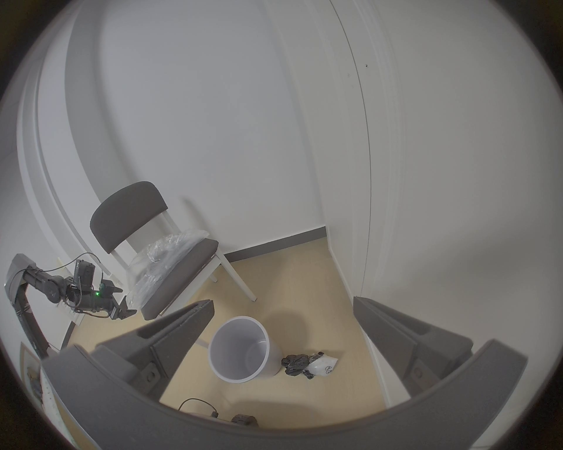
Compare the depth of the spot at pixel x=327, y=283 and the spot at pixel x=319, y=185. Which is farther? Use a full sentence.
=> Seen from the camera, of the spot at pixel x=327, y=283 and the spot at pixel x=319, y=185 the further one is the spot at pixel x=327, y=283.
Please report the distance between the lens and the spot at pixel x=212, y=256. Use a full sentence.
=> The distance from the camera to the spot at pixel x=212, y=256 is 54.3cm.
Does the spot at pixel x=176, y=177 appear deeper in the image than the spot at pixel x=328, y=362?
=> yes
